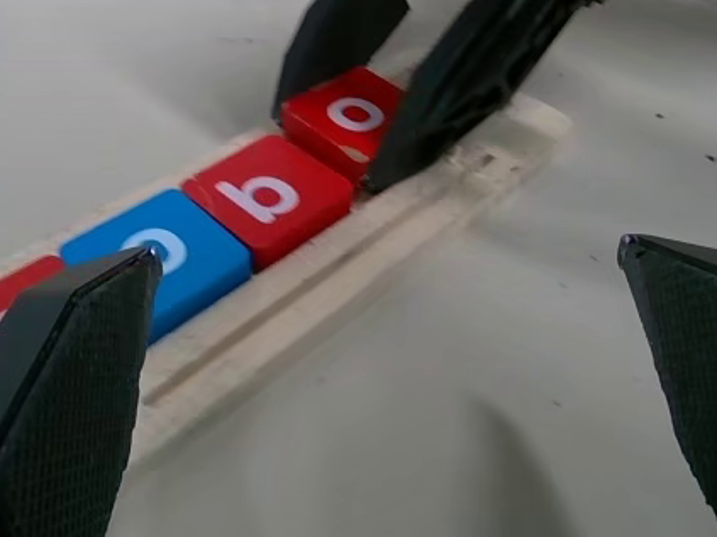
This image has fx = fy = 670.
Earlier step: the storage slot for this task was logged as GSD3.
The surface at (x=395, y=265) to the surface at (x=295, y=498), how far?
5.8 centimeters

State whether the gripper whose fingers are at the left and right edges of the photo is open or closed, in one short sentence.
The gripper is open.

Work out how far the surface at (x=395, y=265) is from the camera's viewpoint.
15.4 centimeters

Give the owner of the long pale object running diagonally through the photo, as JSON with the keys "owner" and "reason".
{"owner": null, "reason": "The photo can't show who owns it."}

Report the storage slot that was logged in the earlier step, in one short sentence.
The storage slot was logged as GSD3.

Which is at a greater distance from the camera, the surface at (x=102, y=39) or the blue block at (x=200, y=268)?
The surface at (x=102, y=39)

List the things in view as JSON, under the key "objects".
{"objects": ["red blocks with white markings", "blue block with a white ring-shaped marking", "pale wooden rack", "dark gripper fingers at the left and right edges", "another pair of dark gripper fingers at the top", "light grey surface"]}

Give the 3D distance separating the blue block at (x=200, y=268) and the surface at (x=102, y=39).
11.9 centimeters

